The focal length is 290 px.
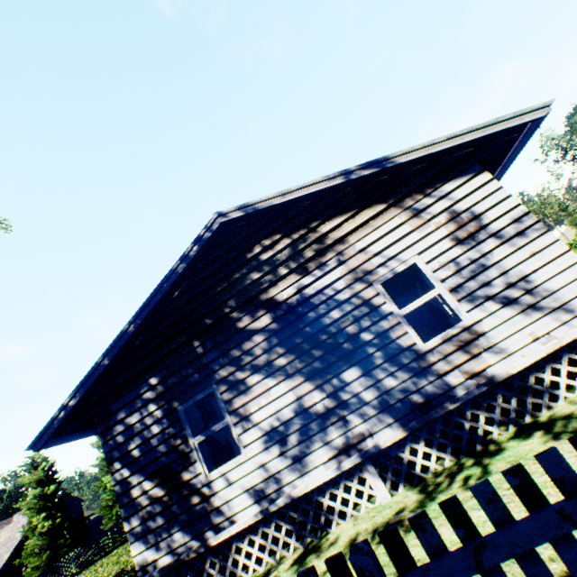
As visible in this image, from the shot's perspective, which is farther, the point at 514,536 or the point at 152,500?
the point at 152,500

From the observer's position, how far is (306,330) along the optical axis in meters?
6.01

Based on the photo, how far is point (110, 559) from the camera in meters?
17.9

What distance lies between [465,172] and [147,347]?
26.4 ft

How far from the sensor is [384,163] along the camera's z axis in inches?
231

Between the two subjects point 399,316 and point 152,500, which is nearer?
point 399,316

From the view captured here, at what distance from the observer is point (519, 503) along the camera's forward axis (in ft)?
10.5

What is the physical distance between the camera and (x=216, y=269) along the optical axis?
694 centimetres

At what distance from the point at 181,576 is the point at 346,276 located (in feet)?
22.1

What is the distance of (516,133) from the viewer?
5.80 metres

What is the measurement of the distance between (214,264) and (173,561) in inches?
237

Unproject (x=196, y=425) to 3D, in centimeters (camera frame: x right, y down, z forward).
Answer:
(-307, 457, 959)

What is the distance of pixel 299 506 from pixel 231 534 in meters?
1.39

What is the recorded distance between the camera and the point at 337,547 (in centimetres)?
459

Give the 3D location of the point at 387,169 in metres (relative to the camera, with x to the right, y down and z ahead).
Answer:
(2.02, -2.44, 5.89)

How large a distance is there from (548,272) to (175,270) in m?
7.34

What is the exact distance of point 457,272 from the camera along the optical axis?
5.51m

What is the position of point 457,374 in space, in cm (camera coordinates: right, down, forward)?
(300, 153, 512)

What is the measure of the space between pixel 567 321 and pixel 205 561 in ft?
26.0

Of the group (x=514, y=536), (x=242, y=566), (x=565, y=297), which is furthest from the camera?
(x=242, y=566)

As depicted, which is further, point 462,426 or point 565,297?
point 462,426

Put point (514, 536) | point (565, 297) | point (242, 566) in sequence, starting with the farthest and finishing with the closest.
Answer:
point (242, 566) → point (565, 297) → point (514, 536)

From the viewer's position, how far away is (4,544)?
34.1m
